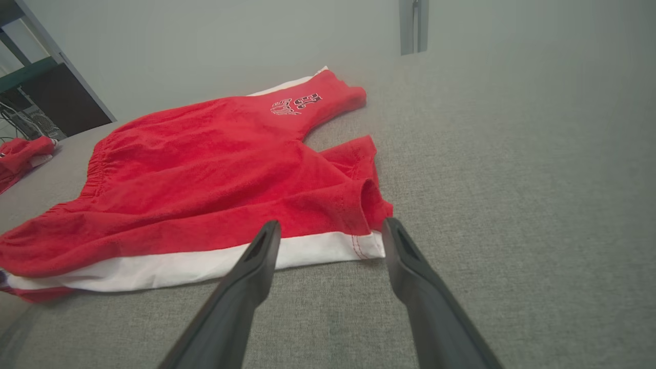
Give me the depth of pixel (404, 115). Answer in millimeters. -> 247 millimeters
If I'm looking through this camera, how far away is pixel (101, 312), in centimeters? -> 17.8 centimeters
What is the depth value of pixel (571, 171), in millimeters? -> 166 millimeters
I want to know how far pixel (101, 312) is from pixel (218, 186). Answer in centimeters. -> 12.3 centimeters
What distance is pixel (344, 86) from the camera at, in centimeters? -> 31.0 centimeters
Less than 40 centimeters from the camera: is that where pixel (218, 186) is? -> yes
